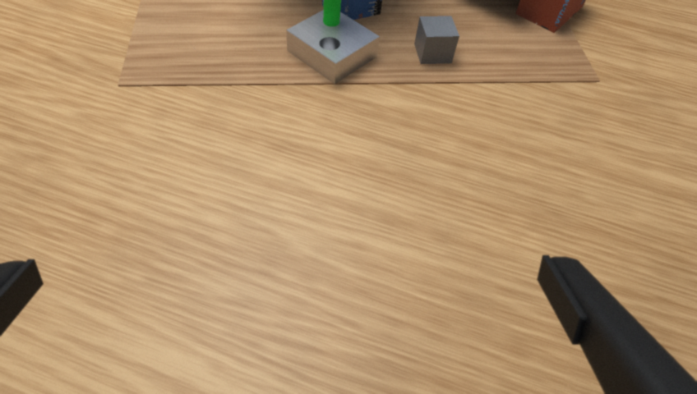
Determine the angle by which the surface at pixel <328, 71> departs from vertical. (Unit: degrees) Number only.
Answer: 0
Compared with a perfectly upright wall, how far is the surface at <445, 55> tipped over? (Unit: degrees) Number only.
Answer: 0
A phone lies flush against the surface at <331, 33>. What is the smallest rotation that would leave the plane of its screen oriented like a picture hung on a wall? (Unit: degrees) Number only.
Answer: 89
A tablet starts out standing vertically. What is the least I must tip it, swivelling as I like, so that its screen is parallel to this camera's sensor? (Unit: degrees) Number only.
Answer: 54
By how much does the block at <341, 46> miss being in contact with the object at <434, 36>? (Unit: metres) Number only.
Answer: 0.038
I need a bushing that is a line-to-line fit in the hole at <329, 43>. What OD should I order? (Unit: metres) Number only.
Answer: 0.018
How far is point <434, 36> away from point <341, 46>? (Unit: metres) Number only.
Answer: 0.080
